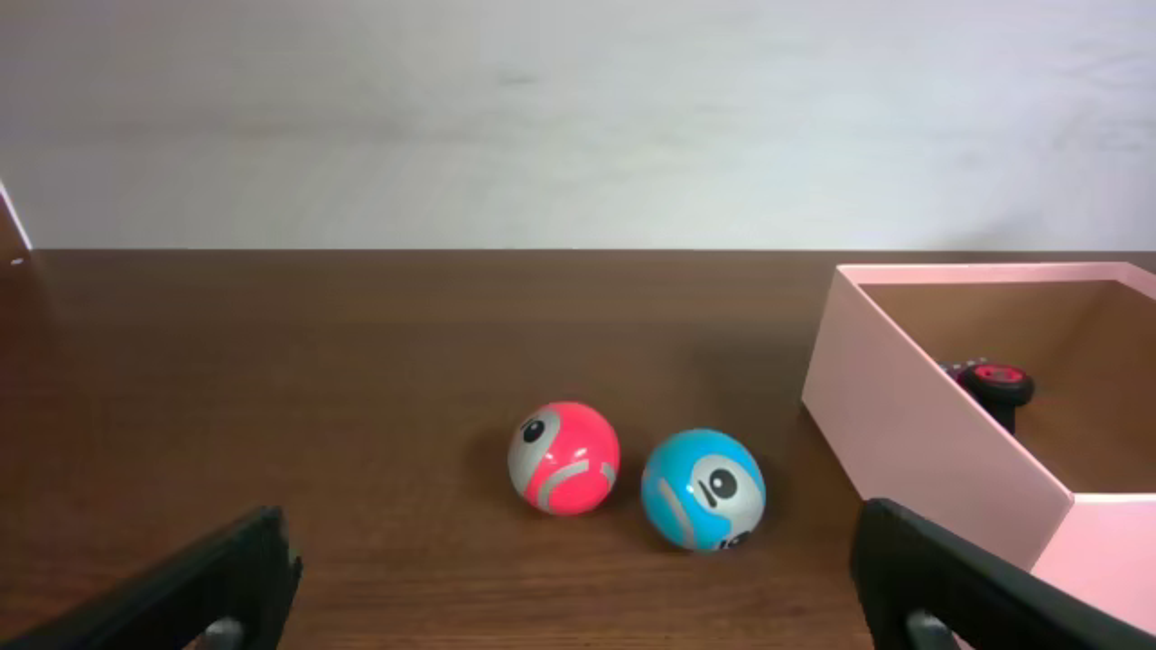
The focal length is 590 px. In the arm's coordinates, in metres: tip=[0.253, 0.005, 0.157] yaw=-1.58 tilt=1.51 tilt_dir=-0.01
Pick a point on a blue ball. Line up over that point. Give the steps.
Blue ball: at (705, 488)
Spot straight below the gripper: below the picture
Gap right in the picture ≈ 0.061 m
Gap up in the picture ≈ 0.130 m
Picture right, in the arm's axes = (cos(yaw), sin(yaw)) = (cos(-1.58), sin(-1.58)) = (-0.009, -1.000)
Picture up, in the arm's axes = (-sin(yaw), cos(yaw)) = (1.000, -0.009)
Move = gap right * picture right + gap up * picture up = 0.061 * (-0.009, -1.000) + 0.130 * (1.000, -0.009) = (0.129, -0.062) m
Goal = tip + move = (0.253, 0.005) + (0.129, -0.062) = (0.382, -0.057) m
Distance to move = sqrt(0.129^2 + (-0.062)^2) = 0.143 m
Lined up already (within 0.02 m)? 0.143 >= 0.02, so no
